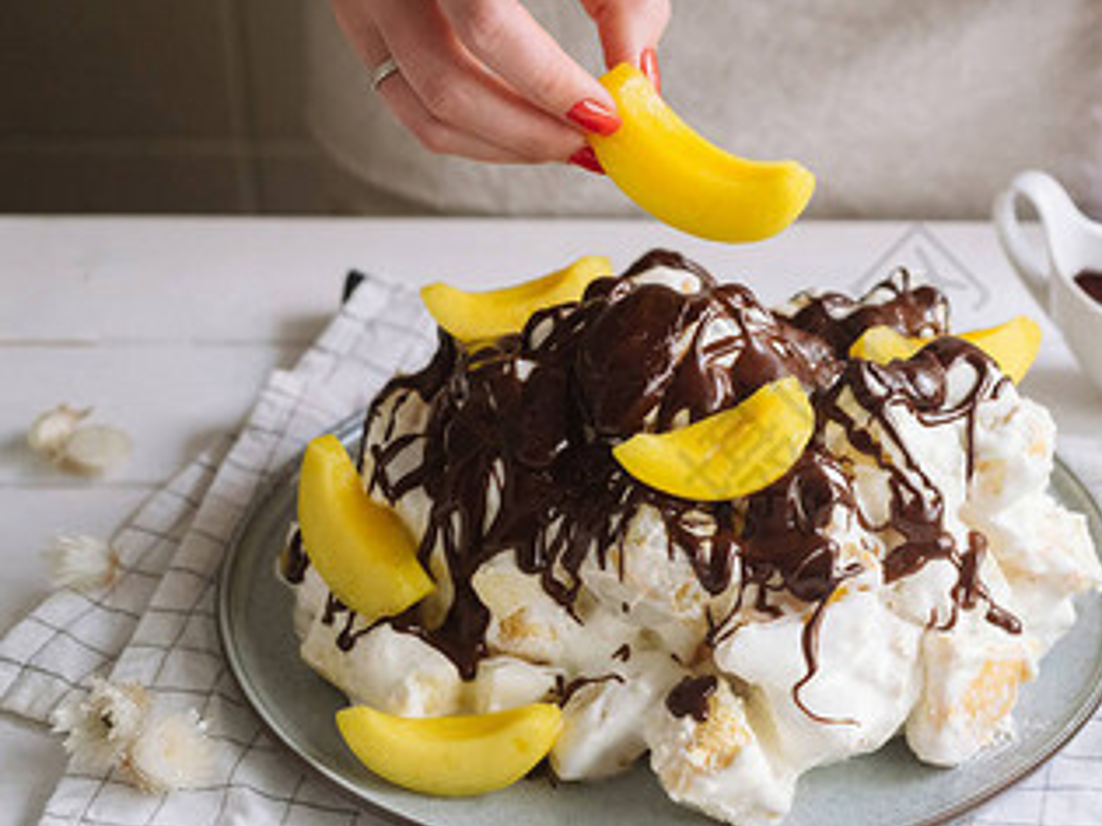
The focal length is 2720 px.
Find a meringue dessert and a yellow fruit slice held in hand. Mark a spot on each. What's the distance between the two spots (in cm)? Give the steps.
Meringue dessert: pixel (718, 533), depth ≈ 76.0 cm
Yellow fruit slice held in hand: pixel (694, 169), depth ≈ 80.1 cm
Difference in the image plane ≈ 10.6 cm
Depth difference = 80.1 − 76.0 = 4.1 cm
Total distance = √(difference in the image plane² + depth difference²) = √(10.6² + 4.1²) = 11.4 cm
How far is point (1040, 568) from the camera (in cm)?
80.7
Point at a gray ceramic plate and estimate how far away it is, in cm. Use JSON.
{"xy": [638, 803], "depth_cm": 77.1}
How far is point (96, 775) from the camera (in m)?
0.787
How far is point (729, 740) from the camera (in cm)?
75.2
